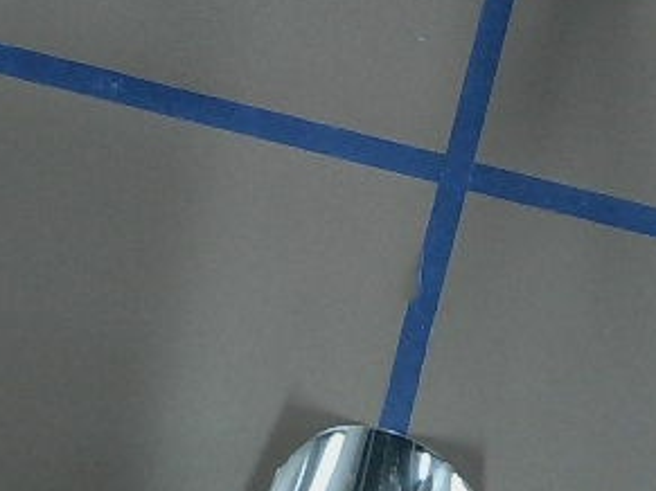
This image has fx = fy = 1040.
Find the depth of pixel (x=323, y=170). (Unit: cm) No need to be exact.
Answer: 35 centimetres
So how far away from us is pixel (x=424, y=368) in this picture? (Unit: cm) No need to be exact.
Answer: 36 centimetres
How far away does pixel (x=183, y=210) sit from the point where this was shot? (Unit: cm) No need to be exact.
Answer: 35 centimetres
